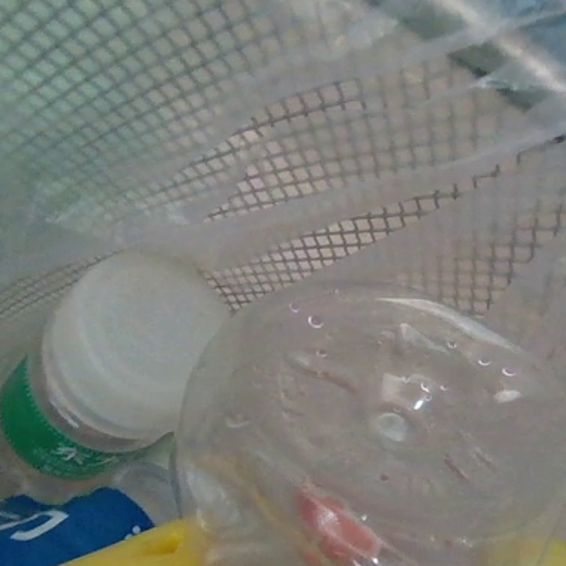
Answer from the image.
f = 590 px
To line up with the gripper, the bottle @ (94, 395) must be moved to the right in this image.
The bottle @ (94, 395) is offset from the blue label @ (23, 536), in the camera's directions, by 1.1cm right, 2.8cm up and 1.0cm forward.
